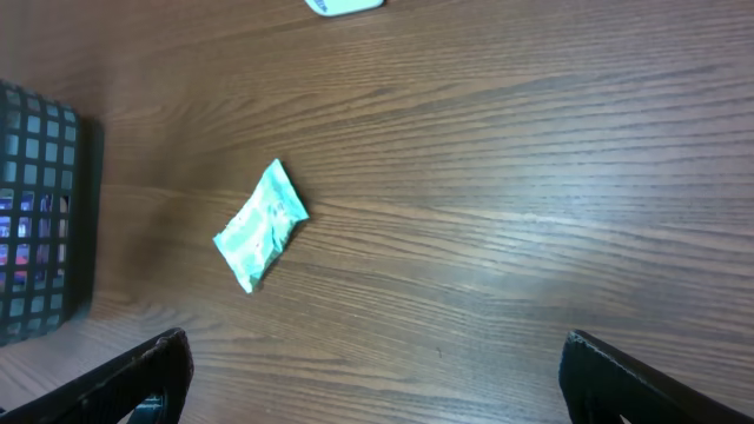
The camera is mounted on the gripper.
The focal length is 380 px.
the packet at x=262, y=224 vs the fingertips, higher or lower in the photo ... higher
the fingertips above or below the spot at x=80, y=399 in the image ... above
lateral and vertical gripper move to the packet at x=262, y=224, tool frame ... 125 millimeters left; 118 millimeters down
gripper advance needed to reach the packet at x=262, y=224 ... 305 millimeters
